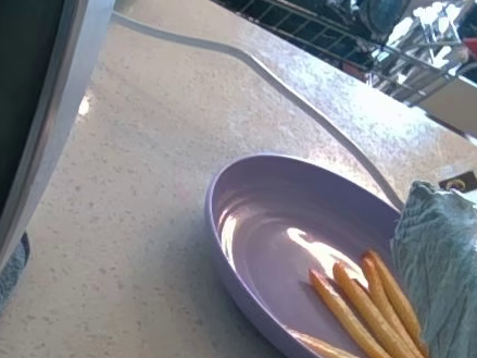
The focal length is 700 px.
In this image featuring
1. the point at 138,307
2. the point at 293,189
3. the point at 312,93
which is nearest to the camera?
the point at 138,307

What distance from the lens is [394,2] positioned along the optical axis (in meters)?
1.187

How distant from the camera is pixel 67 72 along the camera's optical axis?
0.117m

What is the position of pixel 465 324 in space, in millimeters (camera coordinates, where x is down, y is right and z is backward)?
(22, 33, -112)

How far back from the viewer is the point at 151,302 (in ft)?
1.176

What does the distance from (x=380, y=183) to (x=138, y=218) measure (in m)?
0.261

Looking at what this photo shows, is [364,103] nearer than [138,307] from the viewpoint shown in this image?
No

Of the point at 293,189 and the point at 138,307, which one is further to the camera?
the point at 293,189

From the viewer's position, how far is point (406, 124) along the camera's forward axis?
2.478 ft

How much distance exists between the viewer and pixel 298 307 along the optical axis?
16.56 inches

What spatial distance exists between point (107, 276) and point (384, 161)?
0.362 m

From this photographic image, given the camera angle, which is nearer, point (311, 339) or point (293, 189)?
point (311, 339)

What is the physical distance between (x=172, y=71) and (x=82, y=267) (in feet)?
0.842

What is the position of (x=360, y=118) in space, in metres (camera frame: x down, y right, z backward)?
(-0.056, 0.109, -0.706)

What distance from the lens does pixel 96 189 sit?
0.405 meters

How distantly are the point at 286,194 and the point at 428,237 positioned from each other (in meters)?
0.367

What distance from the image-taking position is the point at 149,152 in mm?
463

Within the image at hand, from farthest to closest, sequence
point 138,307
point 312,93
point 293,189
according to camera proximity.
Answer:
point 312,93 → point 293,189 → point 138,307

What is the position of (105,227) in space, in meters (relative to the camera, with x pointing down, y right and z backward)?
(0.027, -0.074, -0.384)

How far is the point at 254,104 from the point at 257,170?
139mm

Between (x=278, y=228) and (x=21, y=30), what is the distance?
0.365m

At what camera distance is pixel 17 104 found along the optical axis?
122 mm

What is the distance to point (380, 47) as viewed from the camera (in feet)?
4.016
